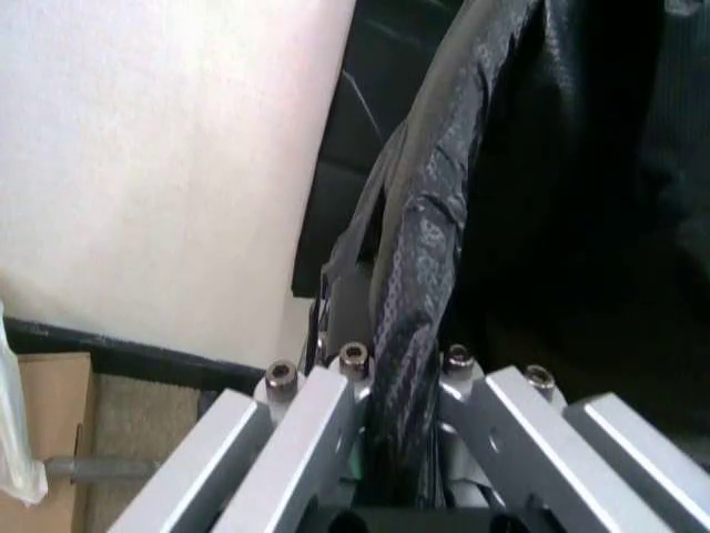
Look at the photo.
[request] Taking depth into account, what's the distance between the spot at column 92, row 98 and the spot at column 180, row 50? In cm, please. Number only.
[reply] 8.4
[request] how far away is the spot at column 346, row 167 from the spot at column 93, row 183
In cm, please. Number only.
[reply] 24.2
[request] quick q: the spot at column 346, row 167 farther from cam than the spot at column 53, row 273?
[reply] Nope.
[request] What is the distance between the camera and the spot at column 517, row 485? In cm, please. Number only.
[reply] 7.2
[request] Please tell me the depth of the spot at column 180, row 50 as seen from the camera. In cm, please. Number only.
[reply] 28.9
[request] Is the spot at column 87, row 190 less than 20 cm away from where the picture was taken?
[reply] Nope.
